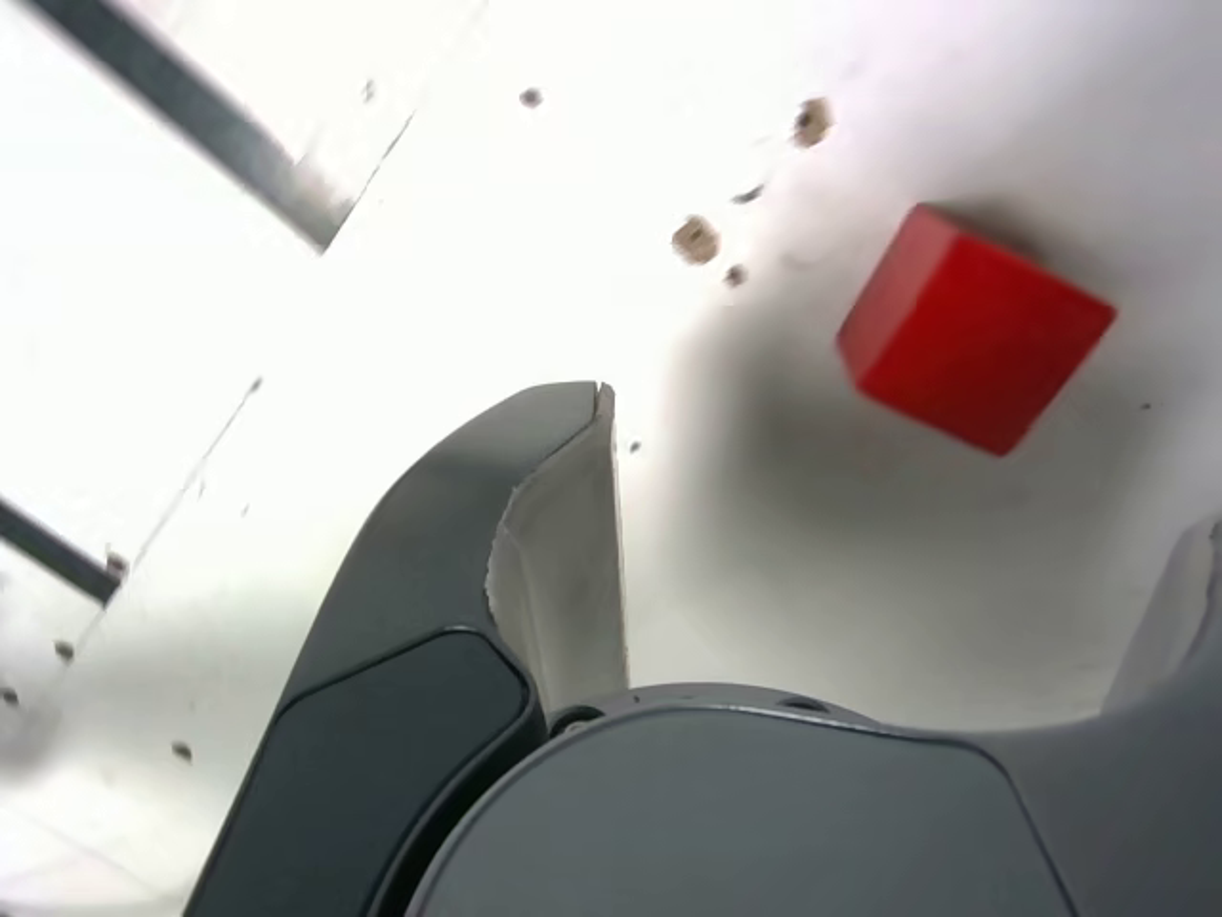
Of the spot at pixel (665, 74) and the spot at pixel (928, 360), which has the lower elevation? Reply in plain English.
The spot at pixel (665, 74) is lower.
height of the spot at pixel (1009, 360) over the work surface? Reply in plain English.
It's 41 mm up.
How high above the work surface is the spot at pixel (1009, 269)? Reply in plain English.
It's 41 mm up.
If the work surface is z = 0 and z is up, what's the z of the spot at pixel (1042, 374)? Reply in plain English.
It's 41 mm up.
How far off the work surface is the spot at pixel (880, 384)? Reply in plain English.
Its height is 40 mm.
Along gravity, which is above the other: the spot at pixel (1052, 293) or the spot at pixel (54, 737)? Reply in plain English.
It's the spot at pixel (1052, 293).
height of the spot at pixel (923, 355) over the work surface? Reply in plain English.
It's 41 mm up.
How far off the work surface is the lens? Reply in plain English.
The camera is at 205 mm.
